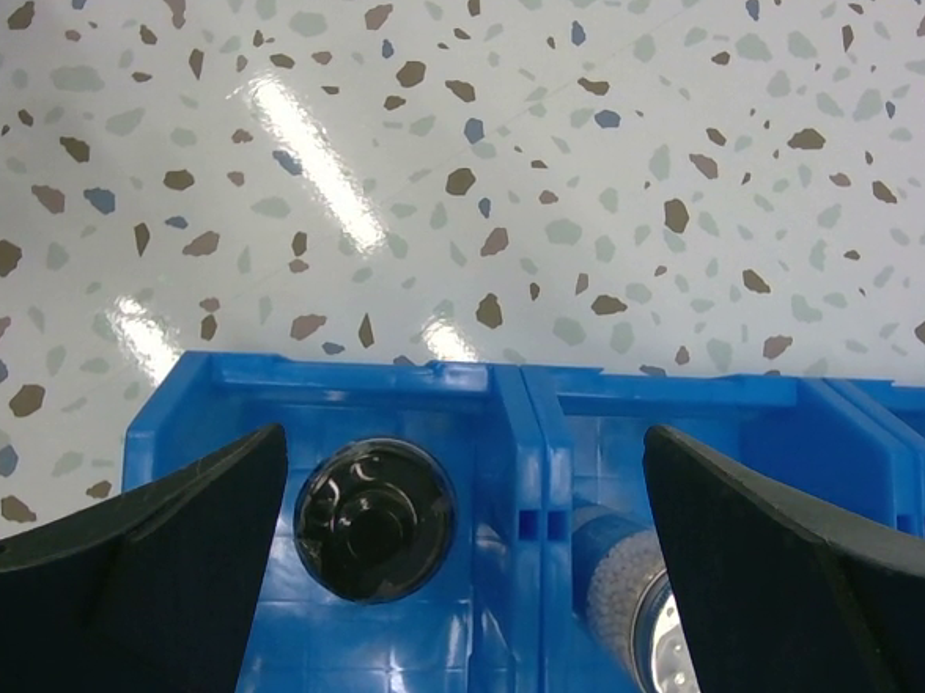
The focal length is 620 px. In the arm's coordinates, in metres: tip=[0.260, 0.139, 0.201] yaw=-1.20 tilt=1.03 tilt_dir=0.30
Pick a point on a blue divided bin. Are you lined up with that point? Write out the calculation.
Blue divided bin: at (438, 662)
Where the gripper would land, going straight down: (429, 452)
Error right in the image ≈ 0.005 m
Error up in the image ≈ -0.108 m
Image right, in the arm's axes = (cos(yaw), sin(yaw)) = (cos(-1.20), sin(-1.20)) = (0.362, -0.932)
Image up, in the arm's axes = (-sin(yaw), cos(yaw)) = (0.932, 0.362)
Move = error right × image right + error up × image up = 0.005 × (0.362, -0.932) + (-0.108) × (0.932, 0.362) = (-0.099, -0.044) m
Target = tip + move = (0.260, 0.139) + (-0.099, -0.044) = (0.161, 0.095) m
Length of the move = √((-0.099)² + (-0.044)²) = 0.108 m
Lined up (within 0.02 m)? 0.108 ≥ 0.02, so no
